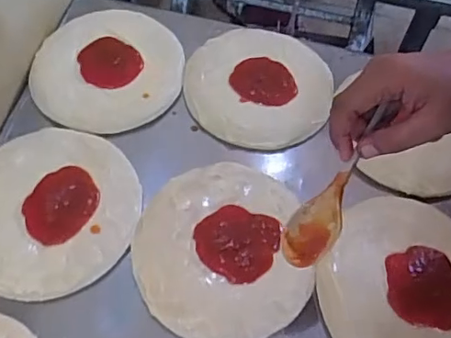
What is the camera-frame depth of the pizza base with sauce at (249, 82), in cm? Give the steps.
Opposite edges: (183, 89), (333, 89)
Real span across the view ≈ 20.5 cm
Span in the image = 333 − 183 = 150 px
Focal length ≈ 540 px
Depth = focal length × real span ÷ span in the image = 540 × 20.5 ÷ 150 = 73.8 cm
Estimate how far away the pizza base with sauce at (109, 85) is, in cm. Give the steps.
Opposite edges: (29, 72), (183, 72)
Real span across the view ≈ 20.6 cm
Span in the image = 183 − 29 = 154 px
Depth = focal length × real span ÷ span in the image = 540 × 20.6 ÷ 154 = 72.2 cm
